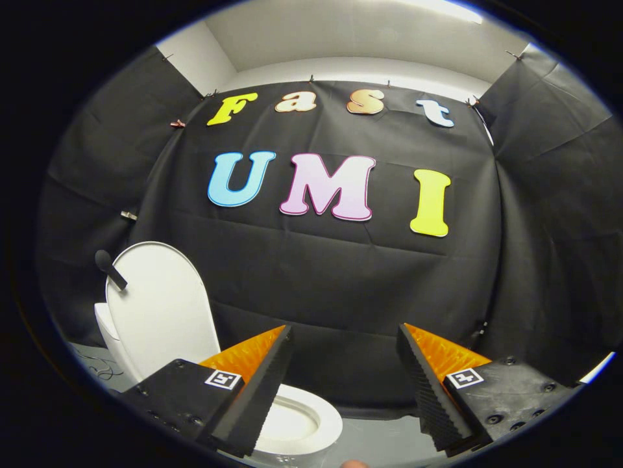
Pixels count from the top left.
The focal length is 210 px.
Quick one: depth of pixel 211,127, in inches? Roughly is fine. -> About 43in.
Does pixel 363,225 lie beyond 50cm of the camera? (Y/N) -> Y.
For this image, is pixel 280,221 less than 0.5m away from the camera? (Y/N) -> N.
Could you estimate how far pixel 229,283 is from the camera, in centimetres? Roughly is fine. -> About 78cm.
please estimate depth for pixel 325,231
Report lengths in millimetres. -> About 816mm.
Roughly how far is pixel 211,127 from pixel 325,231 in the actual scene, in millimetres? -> About 1083mm.
